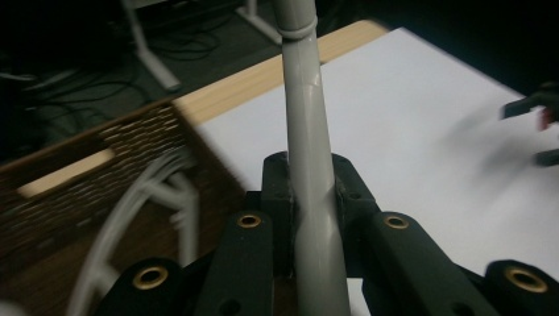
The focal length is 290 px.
Query: What's the distance from my viewpoint to pixel column 442, row 192, in m?
Result: I'd say 0.420 m.
Query: What's the z-distance of pixel column 367, row 258 from the camera, in m?
Result: Close to 0.073 m.
Query: Let me know the depth of pixel column 375, row 83. In m, please.
Result: About 0.560 m.
Query: So is pixel column 282, row 127 further from the camera than 1 m, would you say? Yes or no?
Result: no
Query: Is pixel column 369, row 202 at less than 0.03 m from the camera? Yes or no?
Result: no
